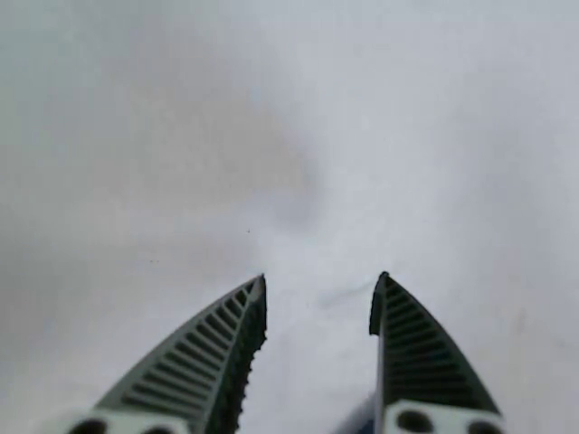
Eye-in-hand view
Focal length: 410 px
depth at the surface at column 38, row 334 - 138 mm
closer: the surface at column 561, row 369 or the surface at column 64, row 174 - the surface at column 64, row 174
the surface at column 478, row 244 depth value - 166 mm
